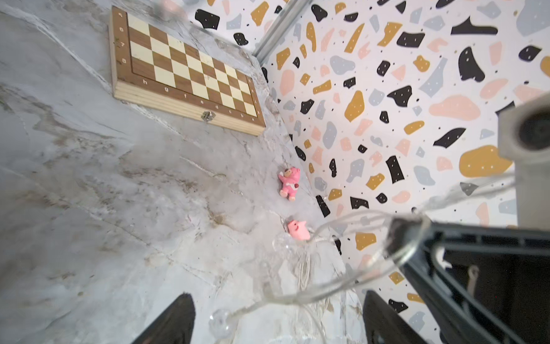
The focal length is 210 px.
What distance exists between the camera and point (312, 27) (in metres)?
0.526

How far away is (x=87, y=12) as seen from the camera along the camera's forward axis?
299 mm

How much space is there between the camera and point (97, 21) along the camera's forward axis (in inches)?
11.86

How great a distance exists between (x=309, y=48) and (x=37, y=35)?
474 mm

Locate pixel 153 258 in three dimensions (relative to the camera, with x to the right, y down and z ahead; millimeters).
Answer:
(-130, 87, 223)

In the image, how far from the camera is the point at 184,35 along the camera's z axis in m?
0.419

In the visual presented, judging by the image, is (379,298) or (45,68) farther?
(45,68)

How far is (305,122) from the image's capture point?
0.557 meters

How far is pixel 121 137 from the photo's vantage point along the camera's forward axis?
25.5 centimetres

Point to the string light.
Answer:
[307, 295]

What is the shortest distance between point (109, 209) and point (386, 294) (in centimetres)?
53.7

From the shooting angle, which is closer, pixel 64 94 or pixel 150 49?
pixel 64 94

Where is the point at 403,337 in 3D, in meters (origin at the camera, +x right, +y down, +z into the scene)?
(0.041, 0.049, 0.062)

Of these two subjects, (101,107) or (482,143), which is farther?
(482,143)

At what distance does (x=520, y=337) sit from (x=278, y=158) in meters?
0.403

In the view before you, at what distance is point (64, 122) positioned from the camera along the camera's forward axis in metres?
0.224

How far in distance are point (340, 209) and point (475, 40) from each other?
37.5cm

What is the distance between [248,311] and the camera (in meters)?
0.268
